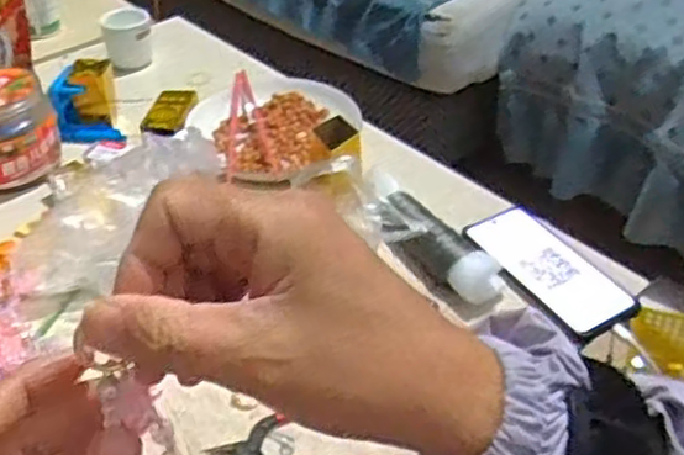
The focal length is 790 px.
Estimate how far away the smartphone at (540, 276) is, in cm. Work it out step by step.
Edges: (493, 214), (614, 325)
Physical size parallel to the image plane ≈ 14.9 cm
Apparent size = √((614 − 493)² + (325 − 214)²) = 164 px
Distance = focal length × physical size ÷ apparent size = 790 × 14.9 ÷ 164 = 71.8 cm
